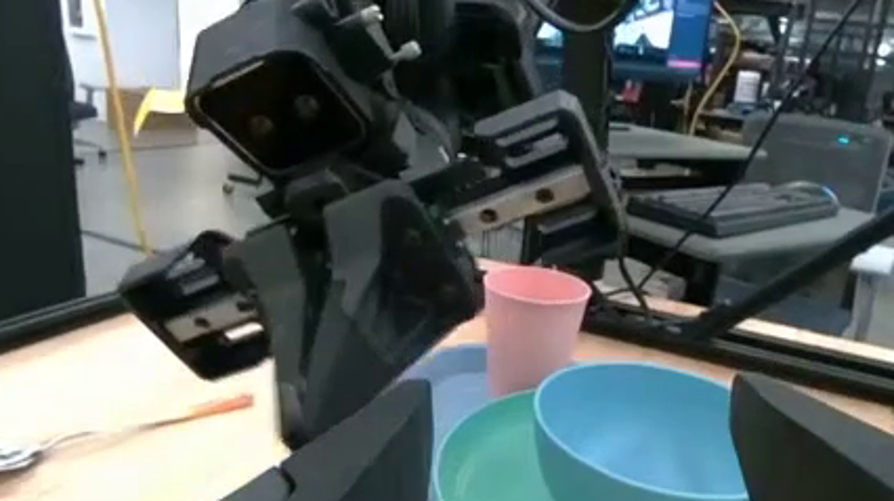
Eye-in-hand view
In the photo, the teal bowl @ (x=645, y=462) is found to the right of the gripper.
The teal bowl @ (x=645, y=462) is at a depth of 17.7 inches.
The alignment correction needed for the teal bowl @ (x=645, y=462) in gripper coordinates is 3.0 inches to the right and 8.3 inches down.
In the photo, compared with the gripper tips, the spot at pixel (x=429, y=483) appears lower.
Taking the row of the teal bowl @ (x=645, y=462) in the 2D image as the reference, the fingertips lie above it.
